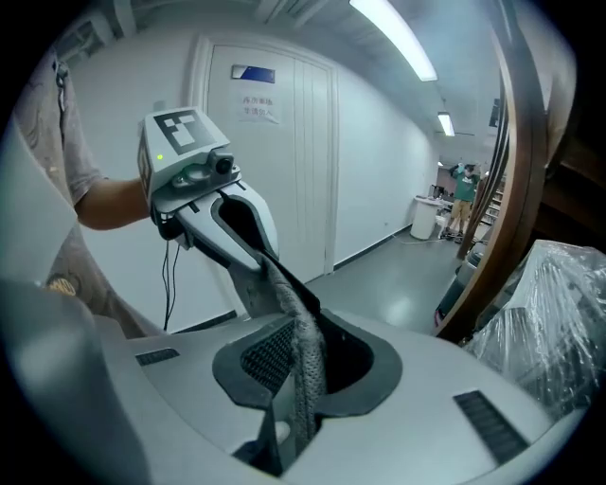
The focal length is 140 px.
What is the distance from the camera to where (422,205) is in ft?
7.074

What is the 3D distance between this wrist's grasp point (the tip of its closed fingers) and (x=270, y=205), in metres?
0.954

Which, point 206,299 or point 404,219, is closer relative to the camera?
point 206,299

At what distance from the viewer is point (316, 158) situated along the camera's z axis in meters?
1.022

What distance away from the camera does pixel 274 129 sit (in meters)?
0.776

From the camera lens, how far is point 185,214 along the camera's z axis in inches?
3.92

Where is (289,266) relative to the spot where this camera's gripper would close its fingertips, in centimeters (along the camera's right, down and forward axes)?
(-16.4, 17.8, 117.0)

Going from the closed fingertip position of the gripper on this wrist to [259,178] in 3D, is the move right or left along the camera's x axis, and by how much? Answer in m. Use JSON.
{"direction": "left", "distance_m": 0.309}

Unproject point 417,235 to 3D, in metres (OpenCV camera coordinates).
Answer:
(2.101, -0.113, 2.360)

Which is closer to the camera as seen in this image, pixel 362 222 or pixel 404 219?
pixel 362 222

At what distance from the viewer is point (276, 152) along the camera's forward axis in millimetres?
851

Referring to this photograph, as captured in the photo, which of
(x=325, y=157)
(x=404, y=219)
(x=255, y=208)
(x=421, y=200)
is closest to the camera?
(x=255, y=208)

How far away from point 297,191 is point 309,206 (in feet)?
0.523

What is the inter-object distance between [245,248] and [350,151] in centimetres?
143.4

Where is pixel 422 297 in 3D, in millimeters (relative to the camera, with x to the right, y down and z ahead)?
(1179, 584, 1176)

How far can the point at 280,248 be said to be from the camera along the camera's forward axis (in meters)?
1.155

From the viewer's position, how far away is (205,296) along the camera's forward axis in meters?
0.905

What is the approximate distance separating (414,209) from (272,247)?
353.6 centimetres

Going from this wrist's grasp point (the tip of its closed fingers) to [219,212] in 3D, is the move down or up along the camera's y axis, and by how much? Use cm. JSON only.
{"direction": "up", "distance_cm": 8.2}

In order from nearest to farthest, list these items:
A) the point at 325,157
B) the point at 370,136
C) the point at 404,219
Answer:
the point at 325,157 → the point at 370,136 → the point at 404,219

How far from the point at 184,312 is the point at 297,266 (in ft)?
3.423

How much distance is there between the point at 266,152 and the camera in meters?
0.818

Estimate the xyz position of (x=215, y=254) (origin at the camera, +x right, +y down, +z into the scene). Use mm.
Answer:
(-84, 12, 116)

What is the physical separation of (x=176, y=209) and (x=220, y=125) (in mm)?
907

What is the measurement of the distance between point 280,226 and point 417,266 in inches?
71.72

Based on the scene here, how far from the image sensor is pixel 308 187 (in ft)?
3.546

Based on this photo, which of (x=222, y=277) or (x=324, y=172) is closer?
(x=222, y=277)
